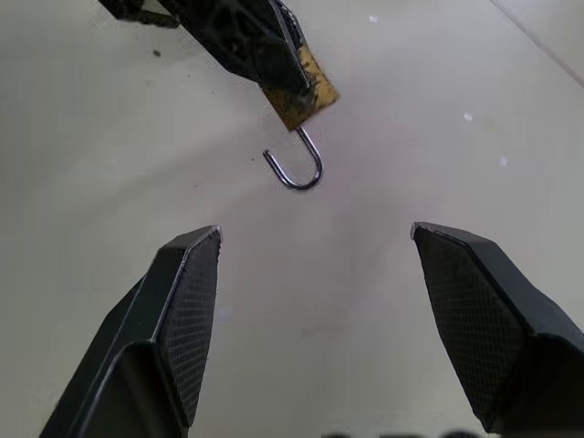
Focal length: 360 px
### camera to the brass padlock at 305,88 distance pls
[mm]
~136 mm.

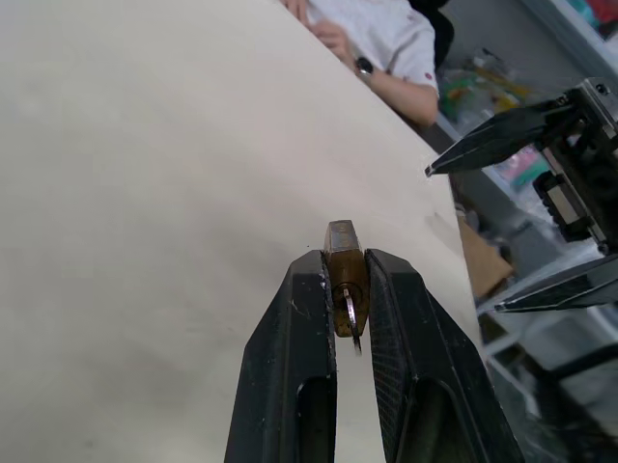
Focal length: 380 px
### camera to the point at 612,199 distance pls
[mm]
~157 mm.

